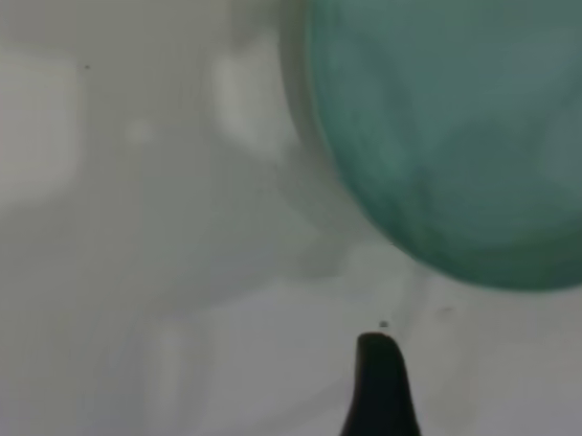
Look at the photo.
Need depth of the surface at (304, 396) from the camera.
0.284 metres
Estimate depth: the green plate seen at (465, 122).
0.267 metres
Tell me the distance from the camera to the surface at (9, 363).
0.252 metres
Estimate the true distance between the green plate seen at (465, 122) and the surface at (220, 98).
0.101 metres
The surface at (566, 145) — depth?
0.280 metres
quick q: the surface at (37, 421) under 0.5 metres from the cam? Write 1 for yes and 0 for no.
1
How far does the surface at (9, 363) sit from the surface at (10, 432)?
0.030 metres
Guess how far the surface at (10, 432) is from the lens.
0.259 metres
